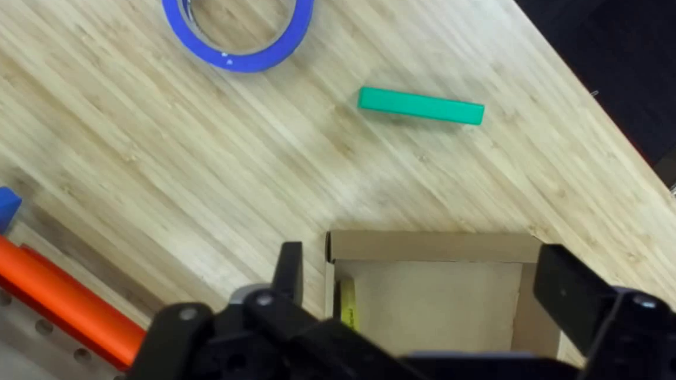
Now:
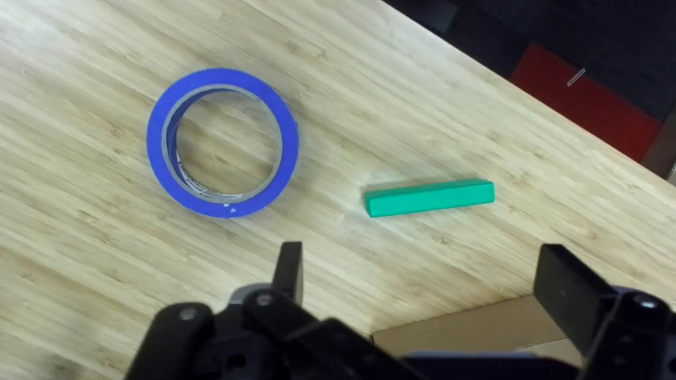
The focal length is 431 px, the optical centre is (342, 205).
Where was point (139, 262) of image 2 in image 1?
[123, 96]
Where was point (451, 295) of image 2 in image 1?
[414, 213]
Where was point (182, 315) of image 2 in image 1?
on the gripper
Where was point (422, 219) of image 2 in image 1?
[408, 130]
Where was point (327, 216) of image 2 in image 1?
[318, 101]
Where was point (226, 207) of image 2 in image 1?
[223, 56]
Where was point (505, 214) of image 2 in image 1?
[486, 148]
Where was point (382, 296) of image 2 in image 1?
[349, 196]
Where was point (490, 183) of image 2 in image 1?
[481, 107]
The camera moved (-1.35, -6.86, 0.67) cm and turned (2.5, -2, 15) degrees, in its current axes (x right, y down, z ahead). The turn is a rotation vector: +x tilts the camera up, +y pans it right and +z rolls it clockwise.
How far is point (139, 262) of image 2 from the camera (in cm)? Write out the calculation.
Same point in image 1: (123, 96)
Lens distortion: small
Without the rotation = (123, 96) rotated by (-2.5, 2, -15) degrees = (125, 174)
Disparity in y = 174 - 262 = -88 px
Pixels from centre = 174 - 205 = -31 px
Depth = (focal length · move down - pixels from centre · move ahead) / disparity = (431 · (-6.86) - (-31) · 0.67) / (-88) = (-2956.66 - (-20.77)) / (-88) = -2935.89 / (-88) = 33.4 cm
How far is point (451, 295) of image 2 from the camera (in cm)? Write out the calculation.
Same point in image 1: (414, 213)
Lens distortion: small
Without the rotation = (414, 213) rotated by (-2.5, 2, -15) degrees = (432, 211)
Disparity in y = 211 - 295 = -84 px
Pixels from centre = 211 - 205 = 6 px
Depth = (focal length · move down - pixels from centre · move ahead) / disparity = (431 · (-6.86) - 6 · 0.67) / (-84) = (-2956.66 - 4.02) / (-84) = -2960.68 / (-84) = 35.2 cm
